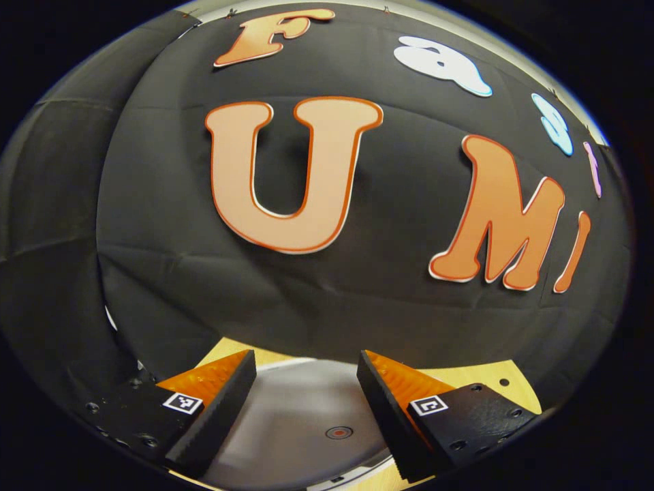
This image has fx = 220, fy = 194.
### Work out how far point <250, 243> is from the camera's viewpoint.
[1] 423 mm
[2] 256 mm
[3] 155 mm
1

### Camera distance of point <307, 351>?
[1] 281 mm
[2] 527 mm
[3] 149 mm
2

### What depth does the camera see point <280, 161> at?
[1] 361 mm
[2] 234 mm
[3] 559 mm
1

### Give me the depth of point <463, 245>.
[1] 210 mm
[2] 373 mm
2

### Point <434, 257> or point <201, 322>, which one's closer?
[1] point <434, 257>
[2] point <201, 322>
1

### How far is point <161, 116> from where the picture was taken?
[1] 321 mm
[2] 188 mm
1

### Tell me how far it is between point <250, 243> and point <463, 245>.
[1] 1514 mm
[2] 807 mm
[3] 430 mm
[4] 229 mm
3

